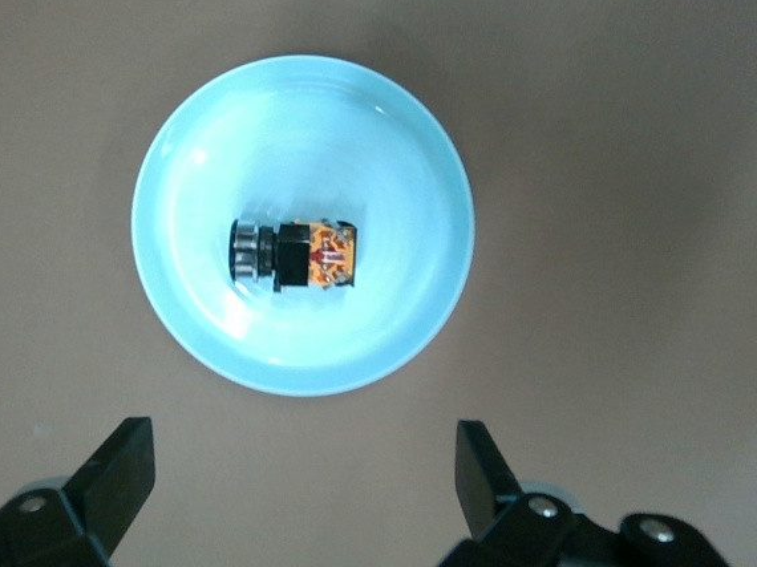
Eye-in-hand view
Would lifting the round pale-blue plate near (178,156) straight up in the picture leave it on the right side of the image? -> No
Relative to the round pale-blue plate near (178,156), is the camera's pointing error a rightward one? -> Yes
